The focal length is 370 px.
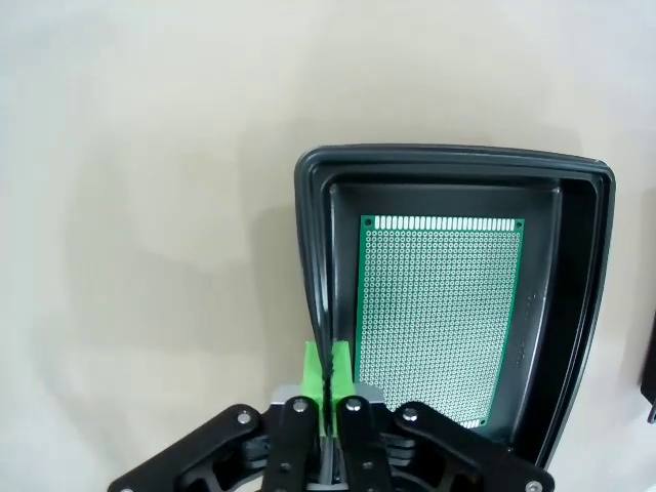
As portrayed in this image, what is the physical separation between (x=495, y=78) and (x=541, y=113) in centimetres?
3.0

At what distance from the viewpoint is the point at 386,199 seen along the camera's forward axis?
0.477ft

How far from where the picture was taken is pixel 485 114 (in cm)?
14.9

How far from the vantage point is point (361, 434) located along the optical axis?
91 millimetres

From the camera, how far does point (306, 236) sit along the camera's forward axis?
0.12 metres

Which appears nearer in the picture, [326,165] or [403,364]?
[326,165]

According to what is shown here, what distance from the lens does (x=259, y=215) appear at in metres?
0.15

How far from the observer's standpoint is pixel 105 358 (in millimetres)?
162

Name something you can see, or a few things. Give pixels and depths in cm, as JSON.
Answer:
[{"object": "shallow black plastic tray", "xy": [451, 158], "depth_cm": 11.7}, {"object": "thin green perforated rectangular board", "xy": [439, 318], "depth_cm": 16.1}]

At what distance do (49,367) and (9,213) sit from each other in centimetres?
8.9

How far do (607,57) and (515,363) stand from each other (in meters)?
0.18

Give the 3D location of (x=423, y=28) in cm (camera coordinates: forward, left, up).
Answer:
(13.8, -4.2, 9.8)

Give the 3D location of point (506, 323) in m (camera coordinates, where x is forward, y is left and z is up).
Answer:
(0.163, -0.087, -0.035)

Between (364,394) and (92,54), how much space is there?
0.18 metres

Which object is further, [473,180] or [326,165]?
[473,180]

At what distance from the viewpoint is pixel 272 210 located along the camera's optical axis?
152mm

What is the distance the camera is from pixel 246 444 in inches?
3.53

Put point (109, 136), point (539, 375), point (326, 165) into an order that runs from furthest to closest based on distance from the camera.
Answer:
point (539, 375), point (109, 136), point (326, 165)
